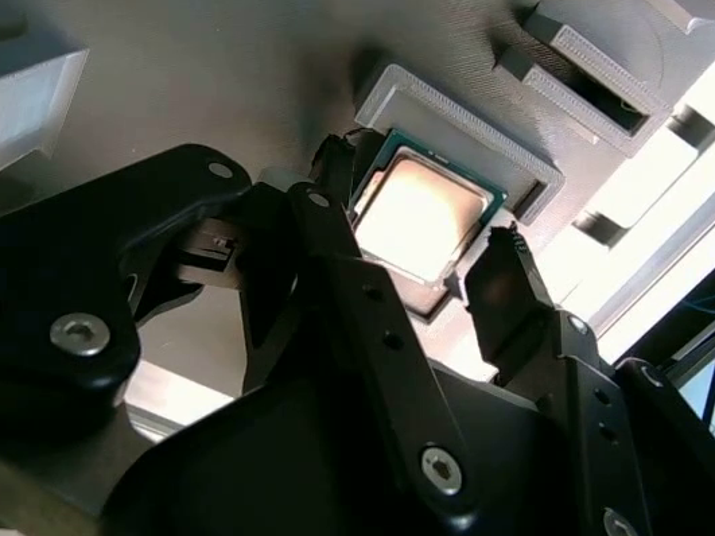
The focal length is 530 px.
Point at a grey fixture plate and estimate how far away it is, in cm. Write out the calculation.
Location: (400, 101)
Endpoints: (367, 87), (552, 197)
Size in pixels = sqrt((552 - 367)^2 + (197 - 87)^2) = 215 px
True size ≈ 5.9 cm
Depth = focal length * true size / size in pixels = 530 * 5.9 / 215 = 14.5 cm
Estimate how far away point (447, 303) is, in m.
0.16
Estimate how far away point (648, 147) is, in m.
0.16
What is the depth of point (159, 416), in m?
0.21
